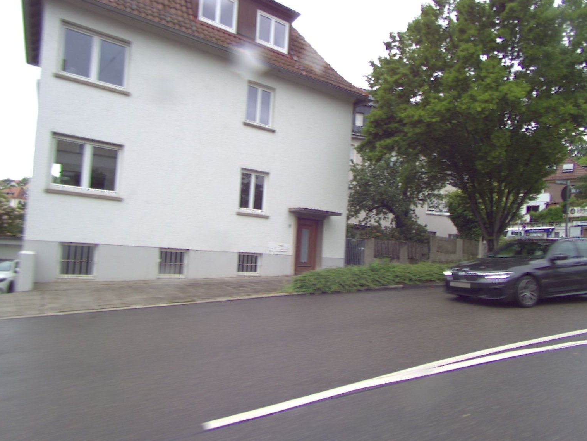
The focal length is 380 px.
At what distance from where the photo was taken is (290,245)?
14332 millimetres

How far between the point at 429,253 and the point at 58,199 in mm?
16947

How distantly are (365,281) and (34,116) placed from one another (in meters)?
10.1

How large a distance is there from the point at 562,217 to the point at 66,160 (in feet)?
147

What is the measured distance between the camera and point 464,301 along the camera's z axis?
28.6 feet

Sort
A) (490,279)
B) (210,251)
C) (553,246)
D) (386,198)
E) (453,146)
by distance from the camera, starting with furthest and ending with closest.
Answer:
(386,198)
(453,146)
(210,251)
(553,246)
(490,279)

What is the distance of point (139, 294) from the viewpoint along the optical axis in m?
8.83

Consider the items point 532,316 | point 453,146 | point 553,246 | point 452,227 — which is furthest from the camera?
point 452,227

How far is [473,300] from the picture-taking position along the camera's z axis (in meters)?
8.90

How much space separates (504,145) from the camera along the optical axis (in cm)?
1526

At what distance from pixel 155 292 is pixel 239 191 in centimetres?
730

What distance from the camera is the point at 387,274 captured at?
11919 millimetres

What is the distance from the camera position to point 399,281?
12.0 m

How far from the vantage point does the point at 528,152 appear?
1517 centimetres

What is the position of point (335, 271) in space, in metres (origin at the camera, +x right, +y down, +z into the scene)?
(1.22, 1.43, 11.12)

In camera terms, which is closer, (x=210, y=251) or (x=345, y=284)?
(x=345, y=284)

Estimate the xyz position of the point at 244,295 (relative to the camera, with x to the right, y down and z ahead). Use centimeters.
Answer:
(-124, 180, 948)

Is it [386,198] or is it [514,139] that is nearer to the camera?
[514,139]

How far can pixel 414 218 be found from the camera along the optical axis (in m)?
23.7

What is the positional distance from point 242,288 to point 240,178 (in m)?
6.60

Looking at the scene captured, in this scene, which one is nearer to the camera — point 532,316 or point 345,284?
point 532,316

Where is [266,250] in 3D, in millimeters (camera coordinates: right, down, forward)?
(-1000, 1050, 13795)

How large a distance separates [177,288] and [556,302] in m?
8.83
